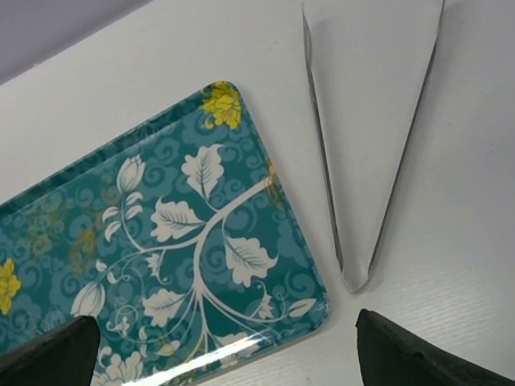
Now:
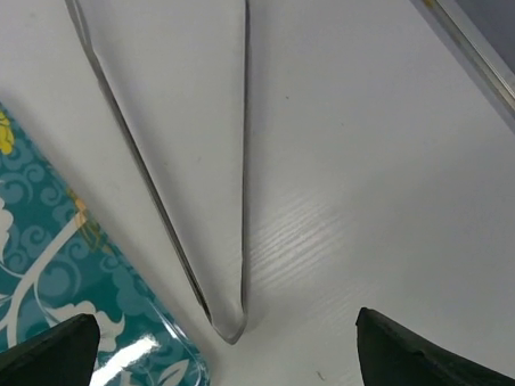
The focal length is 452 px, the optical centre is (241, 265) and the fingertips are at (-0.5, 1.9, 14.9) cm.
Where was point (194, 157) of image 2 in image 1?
[363, 154]
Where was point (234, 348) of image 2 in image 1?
[353, 300]
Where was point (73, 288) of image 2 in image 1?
[249, 227]
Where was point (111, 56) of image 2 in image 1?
[322, 75]
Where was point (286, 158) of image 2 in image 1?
[435, 167]
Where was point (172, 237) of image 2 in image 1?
[330, 207]
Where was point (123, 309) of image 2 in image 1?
[279, 250]
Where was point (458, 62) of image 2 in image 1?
out of view
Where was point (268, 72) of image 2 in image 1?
[438, 102]
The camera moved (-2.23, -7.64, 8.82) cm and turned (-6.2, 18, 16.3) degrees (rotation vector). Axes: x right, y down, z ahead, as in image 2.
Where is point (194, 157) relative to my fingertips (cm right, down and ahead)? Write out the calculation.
Same point in image 1: (363, 154)
Lens distortion: small
Without the rotation = (363, 154) rotated by (6.2, -18, -16.3) degrees = (178, 94)
Shift in y = 94 - 157 = -63 px
Pixels from centre = 94 - 265 = -171 px
Depth = (focal length * move down - pixels from centre * move ahead) / shift = (452 * (-7.64) - (-171) * 8.82) / (-63) = (-3453.28 - (-1508.22)) / (-63) = -1945.06 / (-63) = 30.9 cm
Right of the camera = (x - centre x) * depth / focal length = (194 - 241) * 30.9 / 452 = -3.2 cm
Down from the camera = (y - centre y) * depth / focal length = (157 - 265) * 30.9 / 452 = -7.4 cm
From the fingertips = (right, down, depth) - fingertips = (-3.2, -7.4, 30.9) - (-0.5, 1.9, 14.9) = (-2.7, -9.3, 16.0) cm
Would closing now pinch that exact spot? no
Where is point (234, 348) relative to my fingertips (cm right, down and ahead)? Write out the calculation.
Same point in image 1: (353, 300)
Lens distortion: small
Without the rotation = (353, 300) rotated by (6.2, -18, -16.3) degrees = (209, 239)
Shift in y = 239 - 348 = -109 px
Pixels from centre = 239 - 265 = -26 px
Depth = (focal length * move down - pixels from centre * move ahead) / shift = (452 * (-7.64) - (-26) * 8.82) / (-109) = (-3453.28 - (-229.32)) / (-109) = -3223.96 / (-109) = 29.6 cm
Right of the camera = (x - centre x) * depth / focal length = (234 - 241) * 29.6 / 452 = -0.5 cm
Down from the camera = (y - centre y) * depth / focal length = (348 - 265) * 29.6 / 452 = 5.4 cm
From the fingertips = (right, down, depth) - fingertips = (-0.5, 5.4, 29.6) - (-0.5, 1.9, 14.9) = (0.0, 3.5, 14.7) cm
Would closing now pinch that exact spot? no
